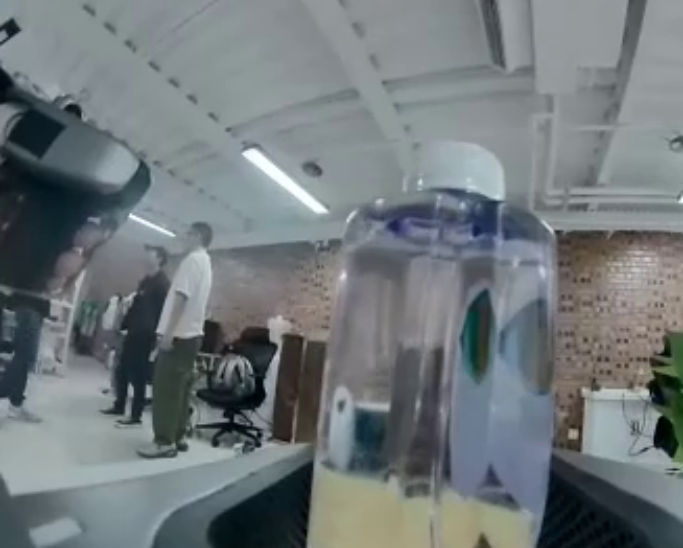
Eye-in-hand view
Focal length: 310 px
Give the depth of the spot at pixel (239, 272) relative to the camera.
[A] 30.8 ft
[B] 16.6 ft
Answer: B
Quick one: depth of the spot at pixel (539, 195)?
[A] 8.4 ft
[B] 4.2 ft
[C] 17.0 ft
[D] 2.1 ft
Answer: A
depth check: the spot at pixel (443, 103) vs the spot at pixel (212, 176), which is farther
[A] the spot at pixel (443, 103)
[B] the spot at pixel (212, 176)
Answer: B
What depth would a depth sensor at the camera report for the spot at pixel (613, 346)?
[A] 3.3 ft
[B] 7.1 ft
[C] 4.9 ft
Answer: B
